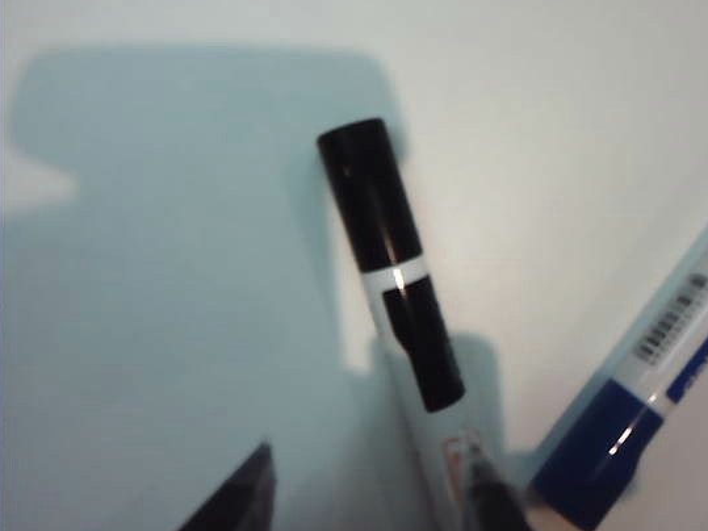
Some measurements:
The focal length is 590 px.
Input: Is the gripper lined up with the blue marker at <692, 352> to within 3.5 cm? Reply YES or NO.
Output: NO
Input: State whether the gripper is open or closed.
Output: It is open.
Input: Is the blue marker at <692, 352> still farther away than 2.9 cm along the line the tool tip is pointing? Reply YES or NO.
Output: YES
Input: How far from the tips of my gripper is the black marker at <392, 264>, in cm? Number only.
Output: 4.3
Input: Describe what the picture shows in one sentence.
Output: A marker with a black cap and part of another with a blue cap lie on a white surface, with shadows cast across it and dark gripper fingertips at the bottom edge.
